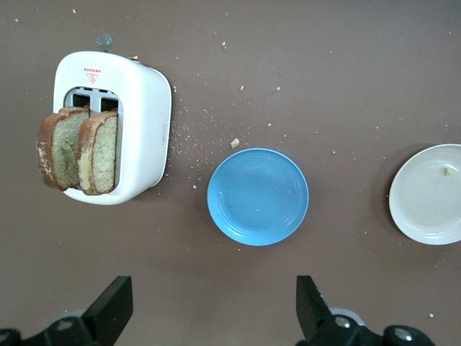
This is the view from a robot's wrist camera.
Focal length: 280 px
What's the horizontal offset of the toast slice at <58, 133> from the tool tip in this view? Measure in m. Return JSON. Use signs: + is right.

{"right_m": -0.206}

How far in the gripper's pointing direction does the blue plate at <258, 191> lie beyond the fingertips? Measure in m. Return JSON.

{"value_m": 0.399}

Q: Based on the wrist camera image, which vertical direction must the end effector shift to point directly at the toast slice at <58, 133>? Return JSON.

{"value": "up"}

